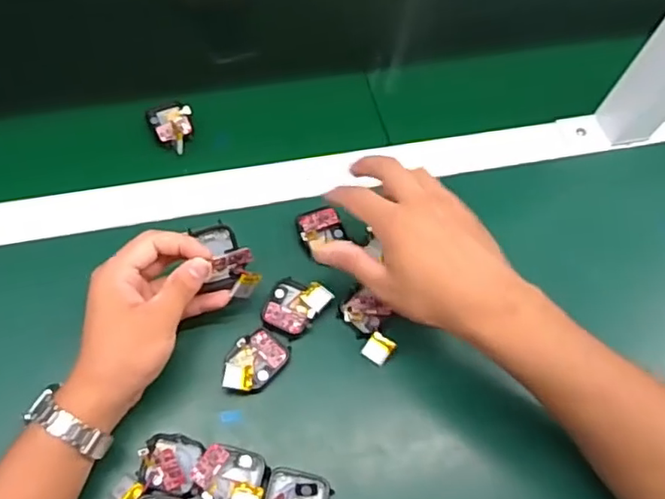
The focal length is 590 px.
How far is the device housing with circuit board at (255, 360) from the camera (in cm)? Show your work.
Edge pixels: (224, 389), (277, 336)
Actual span ≈ 5.6 cm
Span in the image = √((277 - 224)² + (389 - 336)²) = 75 px
Distance from the camera = focal length · actual span / span in the image = 590 · 5.6 / 75 = 44.1 cm
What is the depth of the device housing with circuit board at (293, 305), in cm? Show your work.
Edge pixels: (316, 282), (273, 330)
Actual span ≈ 5.1 cm
Span in the image = √((316 - 273)² + (330 - 282)²) = 64 px
Distance from the camera = focal length · actual span / span in the image = 590 · 5.1 / 64 = 47.0 cm
